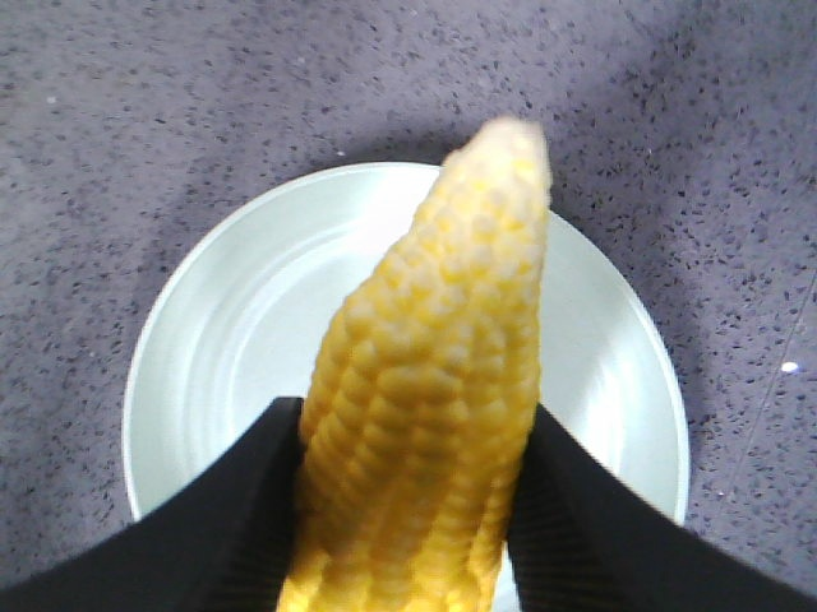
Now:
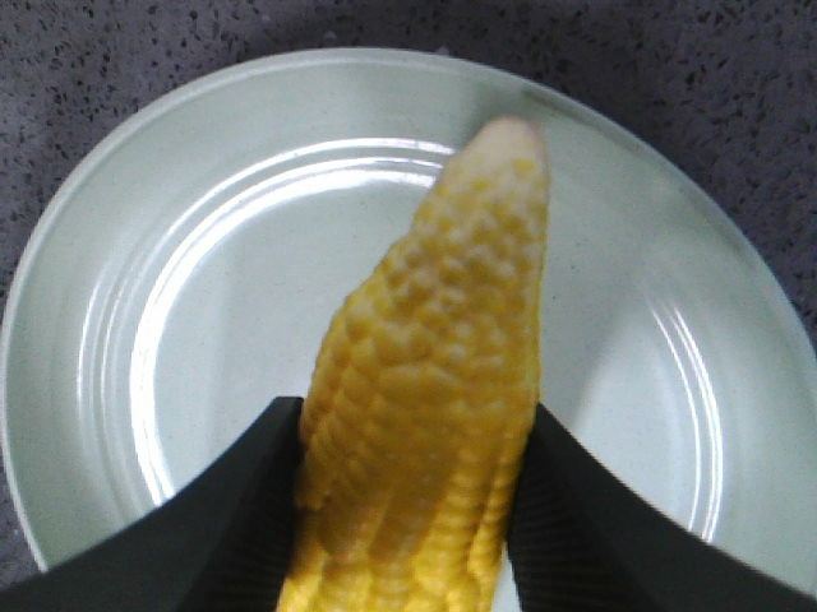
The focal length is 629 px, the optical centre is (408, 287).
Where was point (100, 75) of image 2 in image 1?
[223, 179]
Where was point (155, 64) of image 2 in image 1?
[262, 175]
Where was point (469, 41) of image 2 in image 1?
hidden
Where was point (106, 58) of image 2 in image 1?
[229, 169]
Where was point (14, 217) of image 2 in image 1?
[139, 270]
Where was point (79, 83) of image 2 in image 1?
[207, 183]
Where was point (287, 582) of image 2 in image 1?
moved
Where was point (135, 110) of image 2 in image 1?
[245, 202]
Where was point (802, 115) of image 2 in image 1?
[658, 230]
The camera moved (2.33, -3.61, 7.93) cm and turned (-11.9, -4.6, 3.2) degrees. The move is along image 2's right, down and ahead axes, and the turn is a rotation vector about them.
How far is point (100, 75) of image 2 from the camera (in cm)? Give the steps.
Same point in image 1: (223, 179)
Lens distortion: small
With the camera's turn undone = (223, 179) rotated by (11.9, 4.6, -3.2) degrees = (258, 51)
Parallax in x = 258 − 100 = 158 px
Pixels from centre = 258 − 408 = -150 px
Depth = (focal length × move right − pixels from centre × move ahead) ÷ parallax = (629 × 2.33 − (-150) × 7.93) ÷ 158 = (1465.57 − (-1189.5)) ÷ 158 = 2655.07 ÷ 158 = 16.8 cm
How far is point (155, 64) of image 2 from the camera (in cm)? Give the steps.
Same point in image 1: (262, 175)
Lens distortion: small
With the camera's turn undone = (262, 175) rotated by (11.9, 4.6, -3.2) degrees = (297, 44)
Parallax in x = 297 − 155 = 142 px
Pixels from centre = 297 − 408 = -111 px
Depth = (focal length × move right − pixels from centre × move ahead) ÷ parallax = (629 × 2.33 − (-111) × 7.93) ÷ 142 = (1465.57 − (-880.23)) ÷ 142 = 2345.8 ÷ 142 = 16.5 cm
